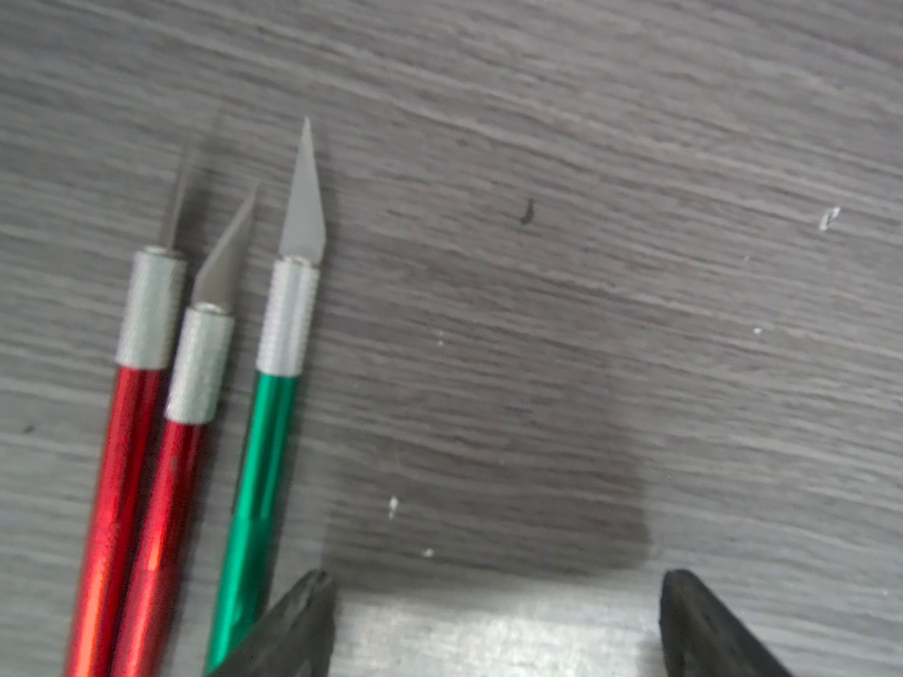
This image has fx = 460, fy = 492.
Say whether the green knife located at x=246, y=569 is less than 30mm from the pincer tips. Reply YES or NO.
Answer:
NO
